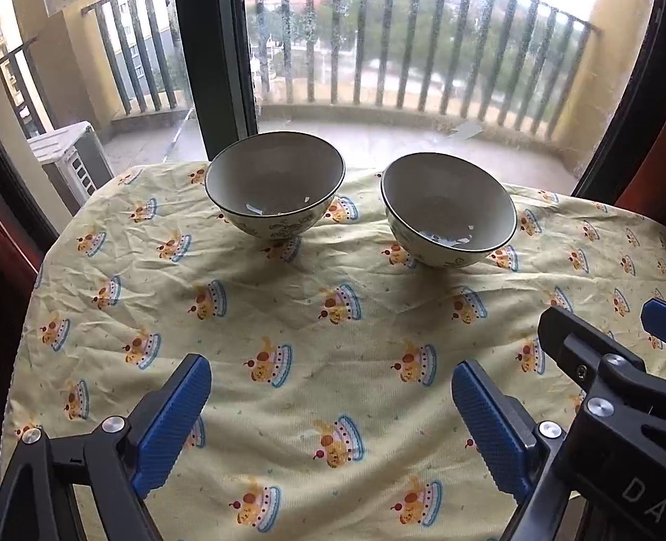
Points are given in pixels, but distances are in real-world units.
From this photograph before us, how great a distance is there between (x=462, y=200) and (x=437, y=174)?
3.6 cm

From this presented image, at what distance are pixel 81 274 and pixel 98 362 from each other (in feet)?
0.369

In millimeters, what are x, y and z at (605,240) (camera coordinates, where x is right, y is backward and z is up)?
(393, -347, 42)

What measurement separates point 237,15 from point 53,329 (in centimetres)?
49.4

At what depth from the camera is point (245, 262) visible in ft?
0.992

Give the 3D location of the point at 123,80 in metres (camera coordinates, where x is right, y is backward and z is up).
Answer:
(-1.495, -1.677, 1.357)

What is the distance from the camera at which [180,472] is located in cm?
19.0

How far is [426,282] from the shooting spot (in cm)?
29.8

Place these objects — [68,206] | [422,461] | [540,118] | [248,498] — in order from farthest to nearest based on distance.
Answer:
[68,206]
[540,118]
[422,461]
[248,498]

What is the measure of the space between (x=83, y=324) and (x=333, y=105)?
1.665 feet

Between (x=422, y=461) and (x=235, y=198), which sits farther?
(x=235, y=198)

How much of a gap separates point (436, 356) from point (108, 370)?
0.934ft

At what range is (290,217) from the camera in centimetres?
25.0

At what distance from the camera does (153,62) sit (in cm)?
160.0

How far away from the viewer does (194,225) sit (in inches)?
12.95

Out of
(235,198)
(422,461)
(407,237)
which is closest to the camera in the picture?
(422,461)

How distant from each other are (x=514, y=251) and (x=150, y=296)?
0.383 metres

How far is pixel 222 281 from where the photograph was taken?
0.287 m

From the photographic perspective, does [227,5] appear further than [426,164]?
Yes

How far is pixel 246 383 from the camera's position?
23.8 cm

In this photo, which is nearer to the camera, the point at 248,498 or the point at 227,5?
the point at 248,498

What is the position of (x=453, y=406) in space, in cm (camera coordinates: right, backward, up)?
(9.4, -22.7, -10.7)

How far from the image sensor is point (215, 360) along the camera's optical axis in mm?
246
